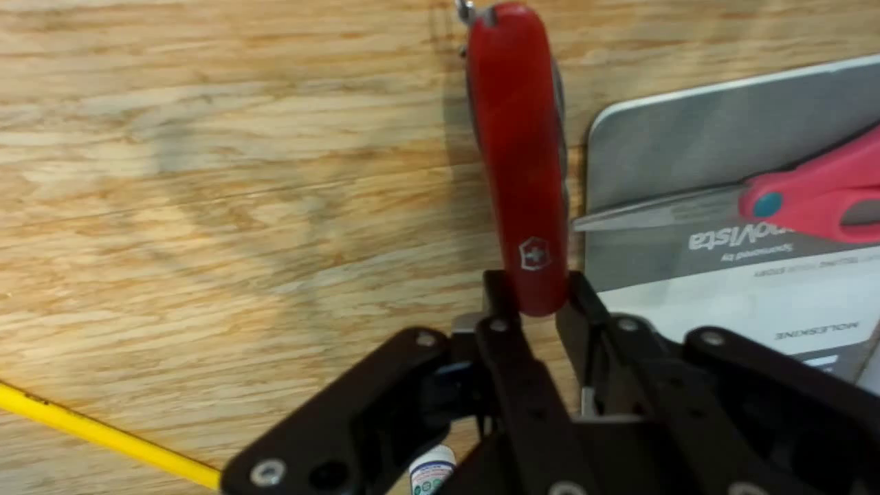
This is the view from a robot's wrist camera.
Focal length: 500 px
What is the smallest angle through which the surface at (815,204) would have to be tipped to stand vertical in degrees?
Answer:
88 degrees
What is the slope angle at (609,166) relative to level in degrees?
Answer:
1 degree
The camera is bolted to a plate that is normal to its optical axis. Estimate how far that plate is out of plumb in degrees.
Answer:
55 degrees
